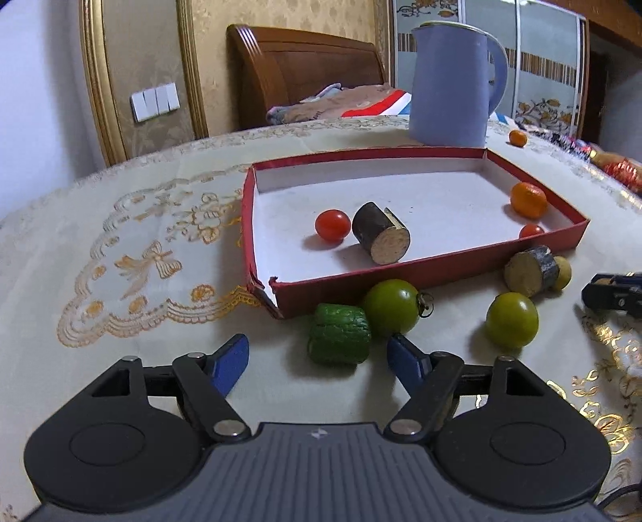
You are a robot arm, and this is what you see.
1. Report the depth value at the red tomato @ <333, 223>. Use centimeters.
It's roughly 23.3 cm from the lens.
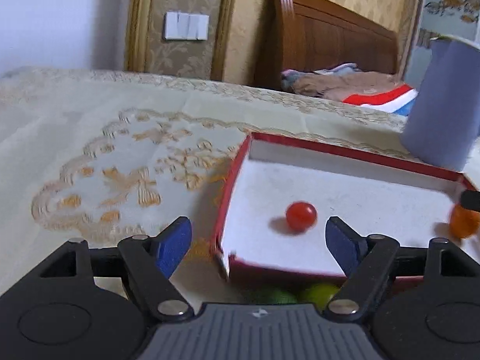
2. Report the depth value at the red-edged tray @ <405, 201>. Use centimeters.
It's roughly 32.5 cm from the lens.
